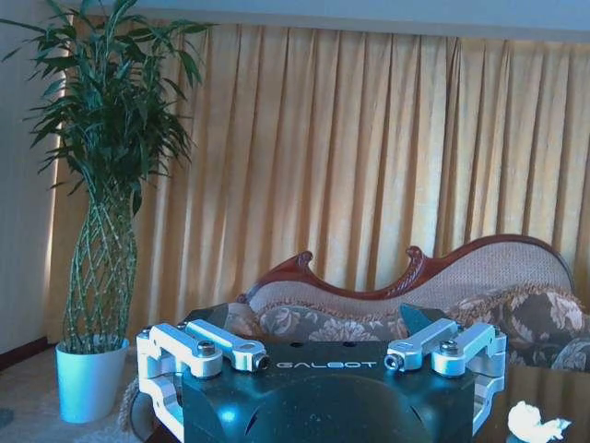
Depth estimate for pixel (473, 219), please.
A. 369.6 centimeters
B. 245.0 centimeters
B. 245.0 centimeters
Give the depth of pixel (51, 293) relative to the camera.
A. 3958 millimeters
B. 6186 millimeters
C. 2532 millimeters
C. 2532 millimeters
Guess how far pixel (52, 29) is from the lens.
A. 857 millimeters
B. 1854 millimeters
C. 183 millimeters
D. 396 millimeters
B. 1854 millimeters
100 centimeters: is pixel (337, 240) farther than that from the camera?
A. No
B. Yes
B. Yes
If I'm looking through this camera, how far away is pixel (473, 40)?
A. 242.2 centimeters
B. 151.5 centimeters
A. 242.2 centimeters
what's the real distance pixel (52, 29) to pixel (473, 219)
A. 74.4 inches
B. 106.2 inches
B. 106.2 inches
